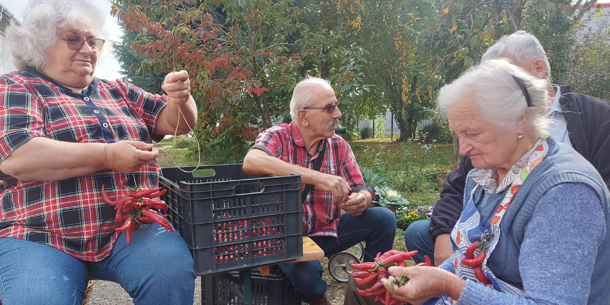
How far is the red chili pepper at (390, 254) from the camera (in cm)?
185.4
